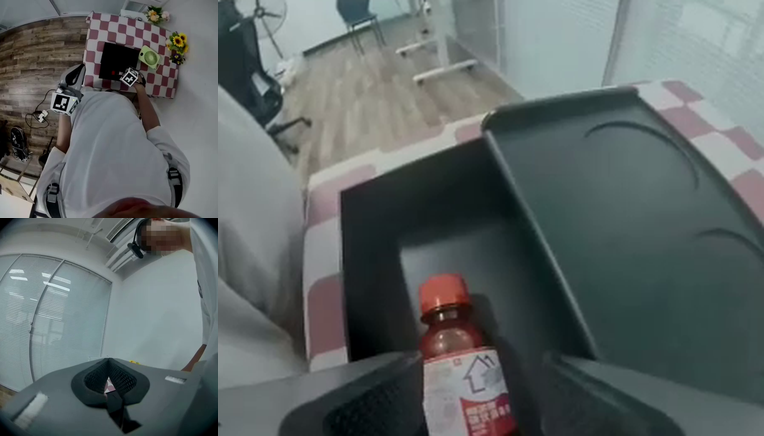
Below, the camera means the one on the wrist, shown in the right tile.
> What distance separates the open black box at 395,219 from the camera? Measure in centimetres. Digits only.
20.7
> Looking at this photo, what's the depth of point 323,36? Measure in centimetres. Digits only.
275.0
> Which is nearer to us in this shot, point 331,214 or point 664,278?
point 664,278
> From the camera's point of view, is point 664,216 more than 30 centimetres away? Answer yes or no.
No
